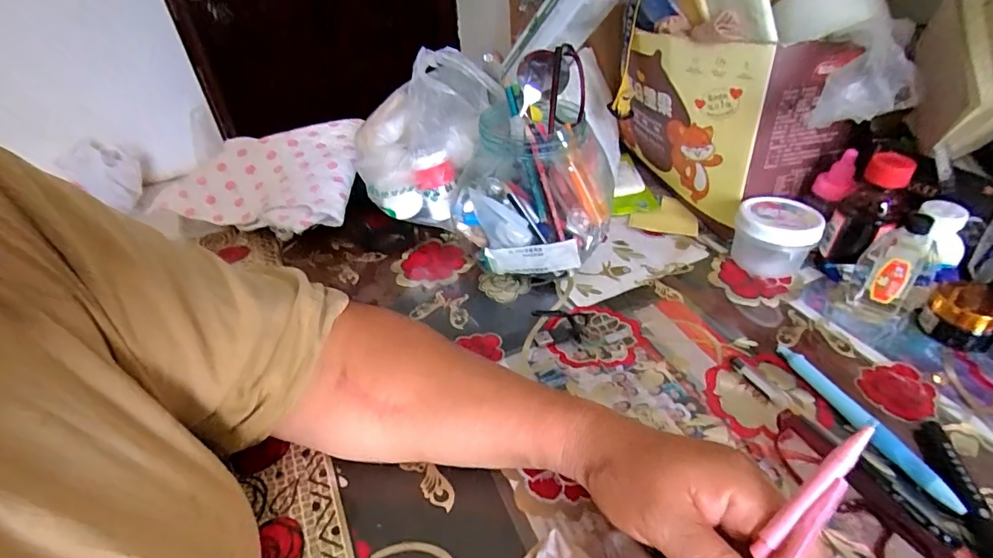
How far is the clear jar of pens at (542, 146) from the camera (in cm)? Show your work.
Edges: (536, 51), (535, 276)
Actual span parallel to the image plane ≈ 20.3 cm
Span in pixels = √((536 - 535)² + (276 - 51)²) = 225 px
Focal length ≈ 490 px
Distance = focal length · actual span / span in pixels = 490 · 20.3 / 225 = 44.2 cm
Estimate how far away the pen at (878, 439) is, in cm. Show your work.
Edges: (783, 345), (963, 514)
Actual span parallel to the image plane ≈ 15.9 cm
Span in pixels = √((963 - 783)² + (514 - 345)²) = 247 px
Distance = focal length · actual span / span in pixels = 490 · 15.9 / 247 = 31.5 cm
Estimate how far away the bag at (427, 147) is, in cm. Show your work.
Edges: (453, 48), (389, 215)
Actual span parallel to the image plane ≈ 17.7 cm
Span in pixels = √((453 - 389)² + (215 - 48)²) = 179 px
Distance = focal length · actual span / span in pixels = 490 · 17.7 / 179 = 48.5 cm
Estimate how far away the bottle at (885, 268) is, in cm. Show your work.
Edges: (925, 213), (859, 317)
Actual span parallel to the image plane ≈ 9.4 cm
Span in pixels = √((925 - 859)² + (317 - 213)²) = 123 px
Distance = focal length · actual span / span in pixels = 490 · 9.4 / 123 = 37.4 cm
